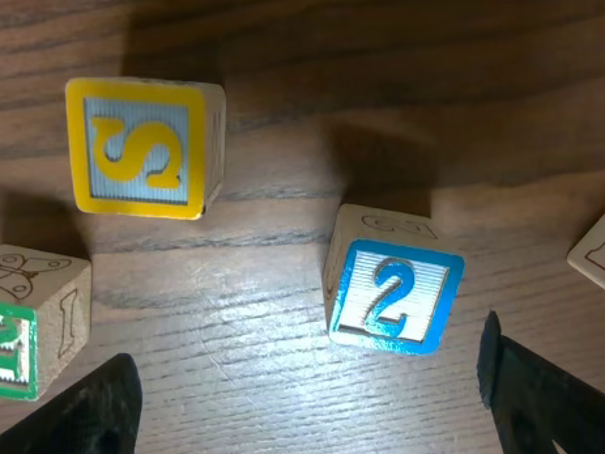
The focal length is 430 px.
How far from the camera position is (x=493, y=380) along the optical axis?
0.294 ft

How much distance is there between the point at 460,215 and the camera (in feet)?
0.432

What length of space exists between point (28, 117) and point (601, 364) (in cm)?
20.5

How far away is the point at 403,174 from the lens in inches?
5.00

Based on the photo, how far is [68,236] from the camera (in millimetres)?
131

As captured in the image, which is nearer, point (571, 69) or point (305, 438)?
point (571, 69)

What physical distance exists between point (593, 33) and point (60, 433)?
153 mm

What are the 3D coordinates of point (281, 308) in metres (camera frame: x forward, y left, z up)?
(0.141, 0.007, -0.027)

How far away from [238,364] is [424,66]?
11.3cm

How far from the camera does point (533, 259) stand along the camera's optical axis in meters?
0.137

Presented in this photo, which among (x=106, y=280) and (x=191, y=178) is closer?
(x=191, y=178)

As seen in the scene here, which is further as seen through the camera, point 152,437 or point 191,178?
point 152,437

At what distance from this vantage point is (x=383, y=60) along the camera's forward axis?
116 millimetres

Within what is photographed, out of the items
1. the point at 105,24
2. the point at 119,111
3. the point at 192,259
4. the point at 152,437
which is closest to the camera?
the point at 119,111

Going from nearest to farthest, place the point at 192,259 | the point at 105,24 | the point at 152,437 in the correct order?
1. the point at 105,24
2. the point at 192,259
3. the point at 152,437

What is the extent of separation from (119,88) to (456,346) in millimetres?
130

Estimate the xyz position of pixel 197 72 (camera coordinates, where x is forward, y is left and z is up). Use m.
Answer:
(0.117, 0.029, 0.042)

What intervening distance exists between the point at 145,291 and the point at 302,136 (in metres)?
0.071

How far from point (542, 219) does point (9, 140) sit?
6.38 inches

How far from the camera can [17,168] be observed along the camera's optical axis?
0.407 ft

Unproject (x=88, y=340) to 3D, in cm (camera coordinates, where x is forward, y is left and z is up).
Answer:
(14.4, 7.3, -3.9)

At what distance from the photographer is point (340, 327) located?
110 millimetres

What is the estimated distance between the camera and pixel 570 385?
2.74 inches
